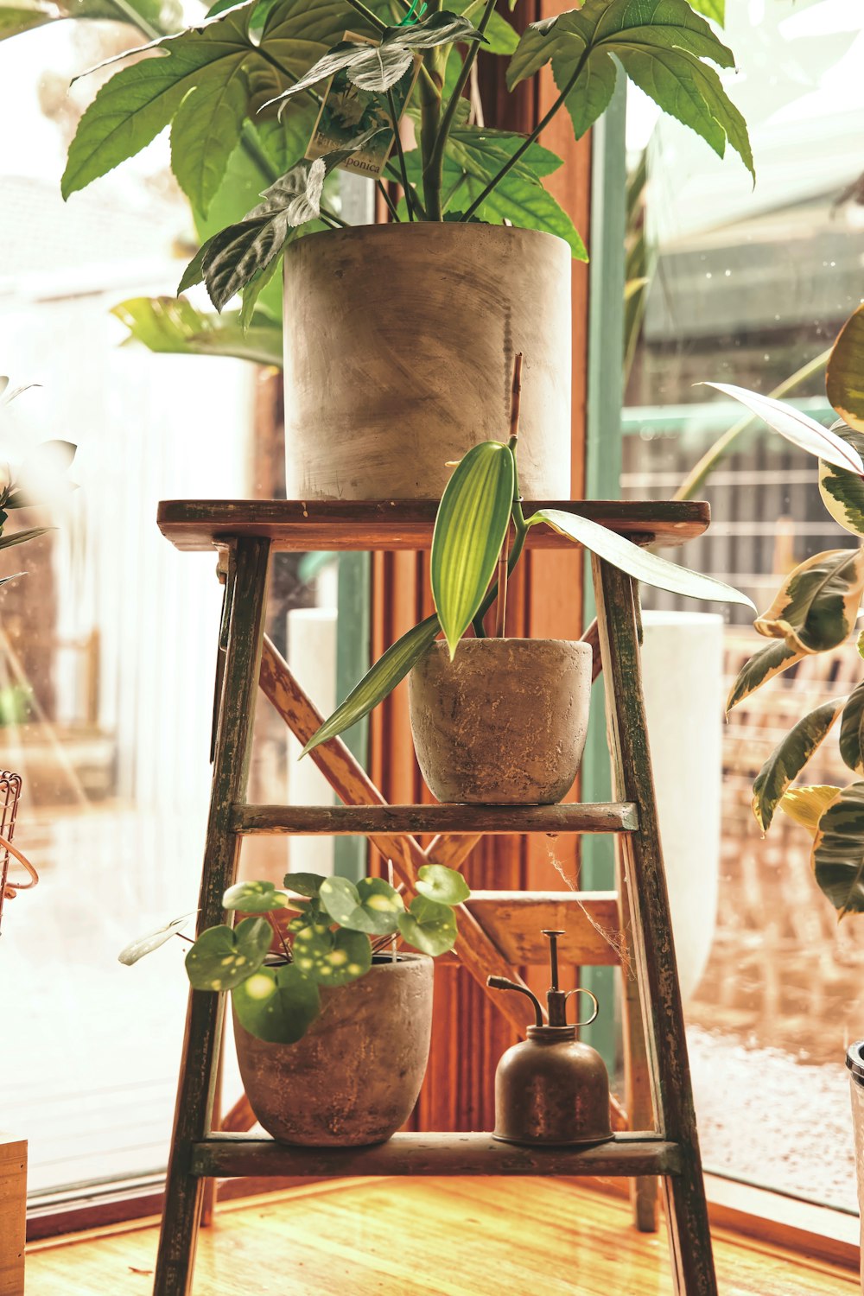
Question: Tell me the depth offset from the textured stone pot at pixel (422, 358) to the white planter in background at pixel (685, 771).
Answer: around 0.57 m

Question: Tell me the depth offset from the plant label tag at pixel (359, 118) to the surface at (118, 545).
Answer: around 0.51 m

Question: So how far away from us is the ladder rung at pixel (433, 1158) in this picture?
Answer: around 1.56 m

Question: distance from the textured stone pot at pixel (422, 358) to the white planter in background at pixel (685, 771)?
Answer: around 0.71 m

Question: Let me know the depth of the ladder top shelf at pixel (398, 523).
Answer: around 1.62 m

Question: From the camera's point of view, is the surface at (506, 266) more than 4 m away?
Answer: no

